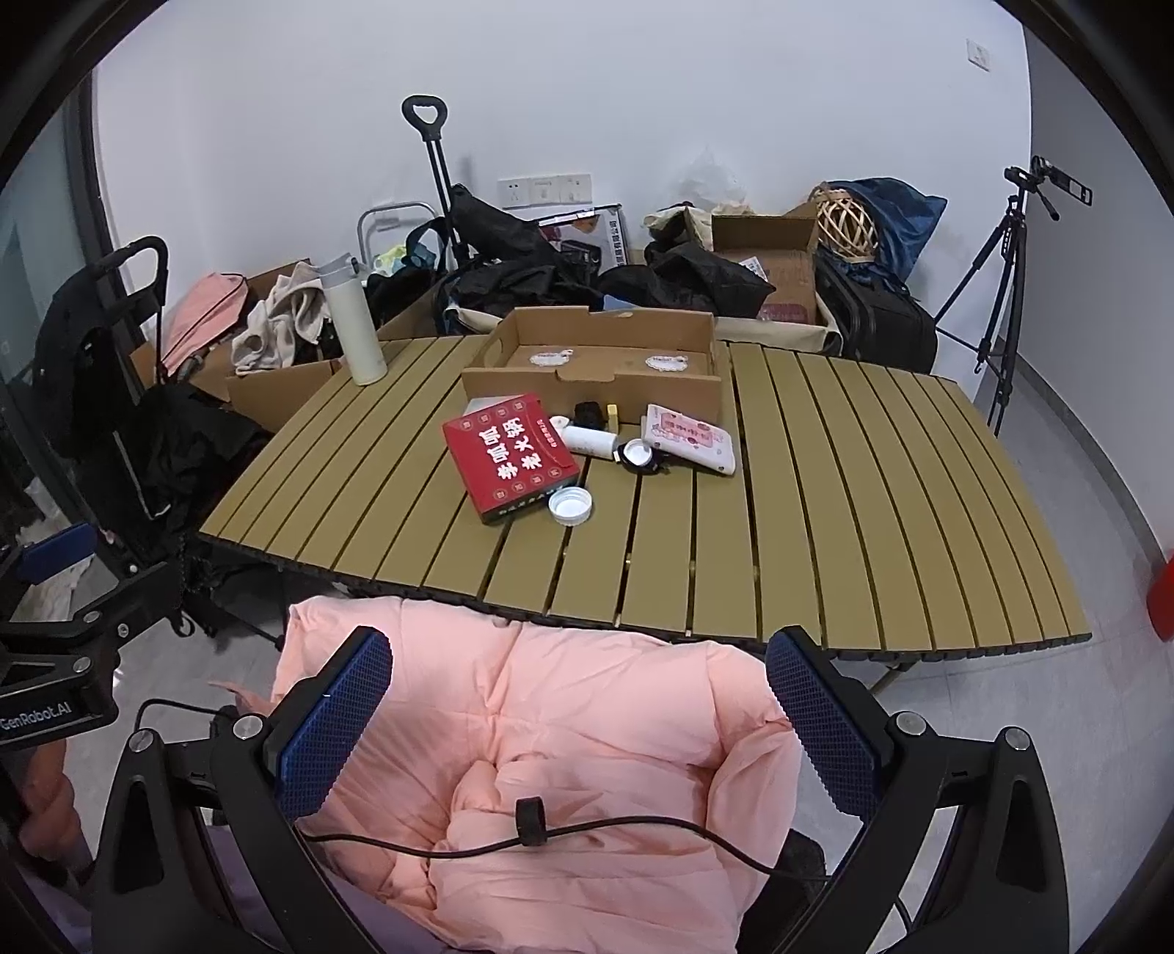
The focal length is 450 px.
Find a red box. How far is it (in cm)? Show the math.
Position in the image: (508, 457)
Edge pixels: (460, 476), (557, 431)
Span in the image = √((557 − 460)² + (476 − 431)²) = 107 px
Actual span ≈ 10.5 cm
Depth = focal length × actual span ÷ span in the image = 450 × 10.5 ÷ 107 = 44.2 cm
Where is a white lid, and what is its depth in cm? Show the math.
Position in the image: (571, 505)
Edge pixels: (551, 516), (592, 495)
Span in the image = √((592 − 551)² + (516 − 495)²) = 46 px
Actual span ≈ 4.4 cm
Depth = focal length × actual span ÷ span in the image = 450 × 4.4 ÷ 46 = 43.0 cm
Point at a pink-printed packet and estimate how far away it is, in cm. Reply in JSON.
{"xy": [690, 437], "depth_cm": 46.7}
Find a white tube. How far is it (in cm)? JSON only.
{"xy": [589, 439], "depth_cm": 48.3}
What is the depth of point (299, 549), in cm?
43.0
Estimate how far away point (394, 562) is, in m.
0.406
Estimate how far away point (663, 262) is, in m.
0.676
